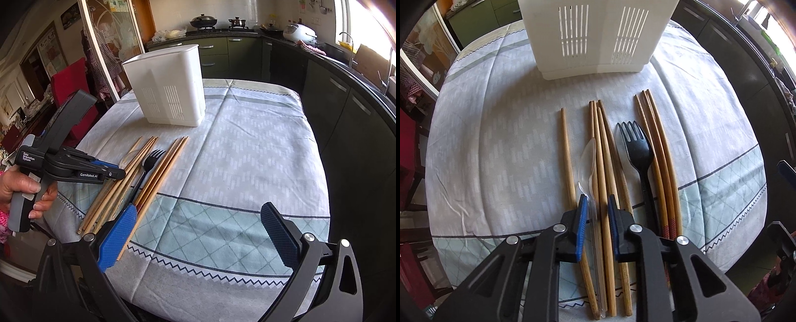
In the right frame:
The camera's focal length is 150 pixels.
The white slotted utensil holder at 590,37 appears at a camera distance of 10.7 cm.
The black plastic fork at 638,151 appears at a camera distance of 13.8 cm.
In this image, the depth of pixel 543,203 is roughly 13.0 cm.
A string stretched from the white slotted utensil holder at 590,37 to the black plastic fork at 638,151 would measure 12.0 cm.
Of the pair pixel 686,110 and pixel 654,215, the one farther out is pixel 686,110.
